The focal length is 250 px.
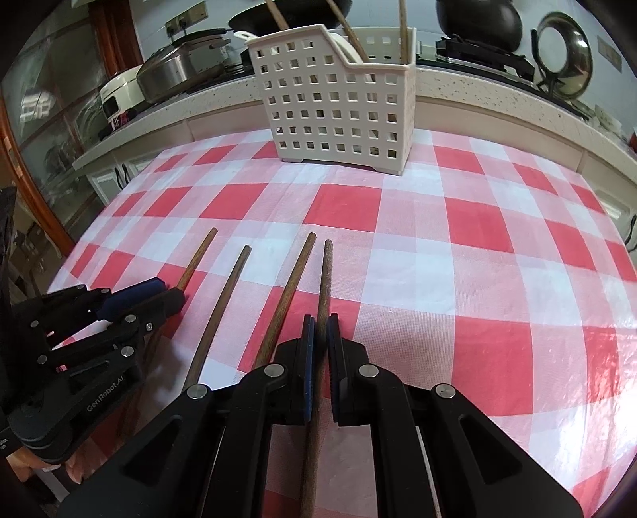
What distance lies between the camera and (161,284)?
0.16 m

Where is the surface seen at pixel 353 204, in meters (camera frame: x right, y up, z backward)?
(0.027, 0.049, -0.197)

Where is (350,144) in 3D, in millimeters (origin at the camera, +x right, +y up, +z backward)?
(29, 113, -212)

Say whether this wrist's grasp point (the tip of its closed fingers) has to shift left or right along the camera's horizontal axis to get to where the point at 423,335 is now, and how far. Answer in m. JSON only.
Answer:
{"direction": "right", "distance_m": 0.054}

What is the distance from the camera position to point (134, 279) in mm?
179

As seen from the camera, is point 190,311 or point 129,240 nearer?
point 190,311

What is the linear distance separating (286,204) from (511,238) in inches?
7.61

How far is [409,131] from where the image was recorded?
0.21 m

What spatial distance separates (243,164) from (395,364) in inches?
10.82

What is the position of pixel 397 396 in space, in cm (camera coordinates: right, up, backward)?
(2.2, -3.9, -6.2)

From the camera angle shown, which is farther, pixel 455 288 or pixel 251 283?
pixel 251 283

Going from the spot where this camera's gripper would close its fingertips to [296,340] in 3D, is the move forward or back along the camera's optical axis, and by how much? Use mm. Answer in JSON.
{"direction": "back", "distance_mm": 31}

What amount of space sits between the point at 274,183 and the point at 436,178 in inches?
6.36

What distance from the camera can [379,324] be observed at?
12.9 cm

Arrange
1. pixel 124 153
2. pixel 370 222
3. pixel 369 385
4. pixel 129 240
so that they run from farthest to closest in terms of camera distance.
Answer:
pixel 124 153 → pixel 129 240 → pixel 370 222 → pixel 369 385

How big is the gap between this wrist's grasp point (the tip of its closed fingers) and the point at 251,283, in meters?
0.06

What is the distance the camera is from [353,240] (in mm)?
171

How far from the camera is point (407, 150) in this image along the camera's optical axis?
0.21m

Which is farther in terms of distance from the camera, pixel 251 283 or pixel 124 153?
pixel 124 153

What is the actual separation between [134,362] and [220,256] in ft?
0.37

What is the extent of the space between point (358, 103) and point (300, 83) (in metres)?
0.06

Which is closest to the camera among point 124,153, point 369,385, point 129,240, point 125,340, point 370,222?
point 369,385

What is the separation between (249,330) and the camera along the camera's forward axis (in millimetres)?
137

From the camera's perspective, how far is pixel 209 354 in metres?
0.13

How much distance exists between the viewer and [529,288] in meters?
0.12

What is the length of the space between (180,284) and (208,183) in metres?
0.15

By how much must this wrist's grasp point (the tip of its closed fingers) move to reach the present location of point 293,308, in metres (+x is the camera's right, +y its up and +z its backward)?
(-0.017, 0.010, -0.013)
